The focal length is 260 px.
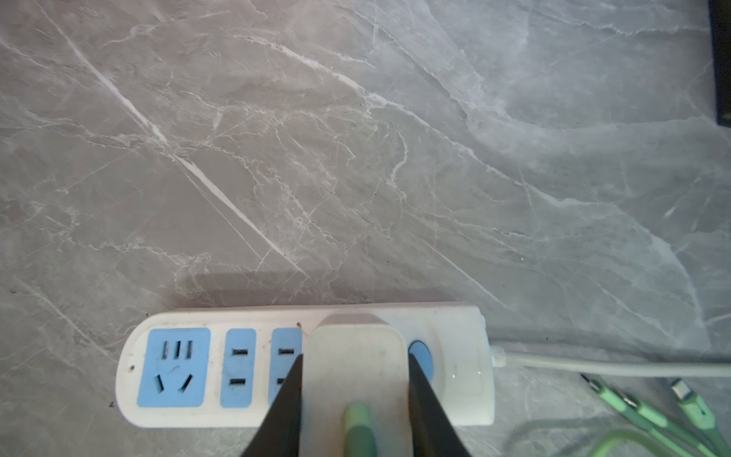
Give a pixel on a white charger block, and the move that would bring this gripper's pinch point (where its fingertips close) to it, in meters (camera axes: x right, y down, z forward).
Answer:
(355, 368), offset (-0.001, -0.011, -0.020)

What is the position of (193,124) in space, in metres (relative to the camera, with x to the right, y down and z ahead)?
(-0.128, -0.072, 0.200)

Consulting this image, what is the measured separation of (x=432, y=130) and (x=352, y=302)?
0.425 feet

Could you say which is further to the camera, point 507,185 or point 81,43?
point 81,43

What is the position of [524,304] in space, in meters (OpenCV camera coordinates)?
(0.104, 0.047, 0.159)

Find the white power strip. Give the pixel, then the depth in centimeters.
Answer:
[177, 368], 13.0 centimeters

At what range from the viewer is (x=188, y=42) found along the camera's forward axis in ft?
0.724

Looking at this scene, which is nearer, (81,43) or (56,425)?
(56,425)

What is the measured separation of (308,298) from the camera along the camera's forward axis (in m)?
0.164

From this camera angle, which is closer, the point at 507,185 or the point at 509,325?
the point at 509,325

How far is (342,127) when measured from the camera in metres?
0.194

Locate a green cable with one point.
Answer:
[357, 427]

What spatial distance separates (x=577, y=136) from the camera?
0.610 feet

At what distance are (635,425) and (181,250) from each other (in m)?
0.288

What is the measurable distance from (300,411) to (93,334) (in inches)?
6.99

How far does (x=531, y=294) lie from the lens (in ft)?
0.525

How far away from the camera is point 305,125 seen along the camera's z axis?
0.643ft

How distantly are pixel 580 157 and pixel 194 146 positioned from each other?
283 mm

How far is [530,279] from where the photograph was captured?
0.162 m

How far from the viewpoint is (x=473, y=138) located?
0.189m
